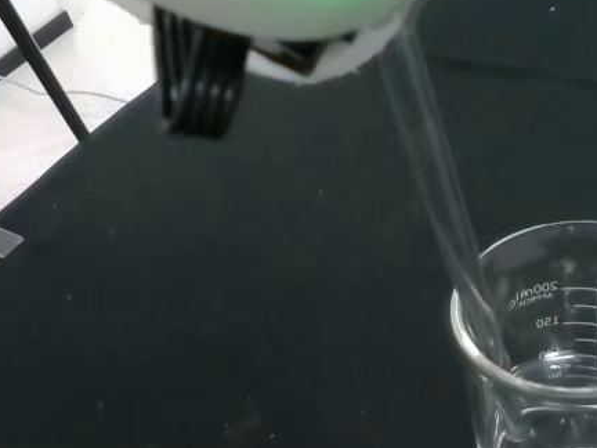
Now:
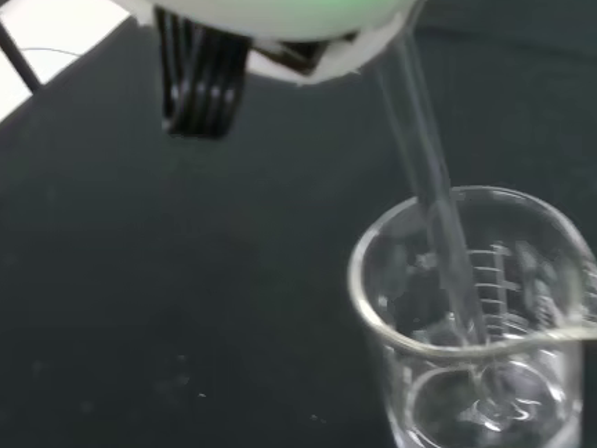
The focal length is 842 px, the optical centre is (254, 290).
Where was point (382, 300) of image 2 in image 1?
[479, 338]
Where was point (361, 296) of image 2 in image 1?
[463, 328]
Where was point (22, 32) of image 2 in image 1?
[61, 76]
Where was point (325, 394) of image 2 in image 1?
[403, 436]
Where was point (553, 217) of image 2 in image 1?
out of view
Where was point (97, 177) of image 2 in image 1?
[157, 214]
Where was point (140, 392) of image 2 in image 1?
[208, 431]
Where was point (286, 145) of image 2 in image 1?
[350, 182]
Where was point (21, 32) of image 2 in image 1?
[60, 76]
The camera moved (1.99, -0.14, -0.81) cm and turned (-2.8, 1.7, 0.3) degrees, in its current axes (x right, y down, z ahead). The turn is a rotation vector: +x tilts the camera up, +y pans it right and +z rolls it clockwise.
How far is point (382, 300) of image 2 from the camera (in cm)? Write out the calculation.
Match in image 1: (479, 338)
Lens distortion: small
With the camera's turn undone = (479, 338) rotated by (2.8, -1.7, -0.3) degrees = (452, 295)
Shift in x = 452 - 382 = 70 px
Pixels from centre = 452 - 254 = 198 px
Depth = (focal length * move right - pixels from centre * move ahead) / shift = (842 * 1.99 - 198 * (-0.81)) / 70 = (1675.58 - (-160.38)) / 70 = 1835.96 / 70 = 26.2 cm
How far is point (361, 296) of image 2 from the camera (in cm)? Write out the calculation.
Match in image 1: (463, 328)
Lens distortion: small
With the camera's turn undone = (463, 328) rotated by (2.8, -1.7, -0.3) degrees = (437, 286)
Shift in x = 437 - 361 = 76 px
Pixels from centre = 437 - 254 = 183 px
Depth = (focal length * move right - pixels from centre * move ahead) / shift = (842 * 1.99 - 183 * (-0.81)) / 76 = (1675.58 - (-148.23)) / 76 = 1823.81 / 76 = 24.0 cm
